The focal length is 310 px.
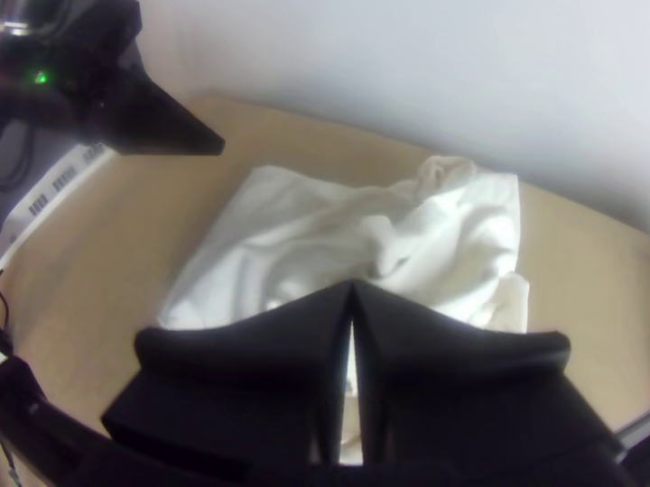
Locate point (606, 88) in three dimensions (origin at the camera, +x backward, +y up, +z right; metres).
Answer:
(-0.236, 0.189, 0.361)

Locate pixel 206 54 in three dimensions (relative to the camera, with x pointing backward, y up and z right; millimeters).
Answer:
(-707, 514, -350)

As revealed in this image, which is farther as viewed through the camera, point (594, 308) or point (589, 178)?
point (589, 178)

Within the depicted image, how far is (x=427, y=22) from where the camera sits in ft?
1.12

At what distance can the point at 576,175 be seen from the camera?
1.163 feet

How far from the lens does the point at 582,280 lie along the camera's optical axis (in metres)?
0.23

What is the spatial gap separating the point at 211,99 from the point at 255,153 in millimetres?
333

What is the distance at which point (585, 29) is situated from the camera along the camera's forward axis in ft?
0.67

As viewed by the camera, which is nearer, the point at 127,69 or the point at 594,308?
the point at 127,69

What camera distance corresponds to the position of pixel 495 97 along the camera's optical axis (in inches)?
14.39

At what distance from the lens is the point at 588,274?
0.744 feet

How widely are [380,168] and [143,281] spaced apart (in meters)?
0.33

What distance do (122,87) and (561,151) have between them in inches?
20.38

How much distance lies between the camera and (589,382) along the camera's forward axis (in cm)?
16.8

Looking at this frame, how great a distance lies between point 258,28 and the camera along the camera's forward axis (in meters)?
0.53

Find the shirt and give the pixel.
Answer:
(309, 234)

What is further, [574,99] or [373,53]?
[373,53]

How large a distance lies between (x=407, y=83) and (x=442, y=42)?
0.10 m
